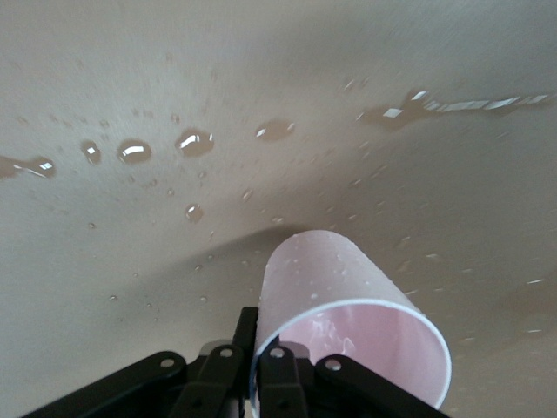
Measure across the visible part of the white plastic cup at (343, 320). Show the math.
Physical span ≈ 6.2 cm
Opposite edges: (258, 324), (425, 317)
Span in pixels = √((425 − 258)² + (324 − 317)²) = 167 px
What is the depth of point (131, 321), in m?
0.24
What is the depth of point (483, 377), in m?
0.27
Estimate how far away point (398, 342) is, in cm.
15.6
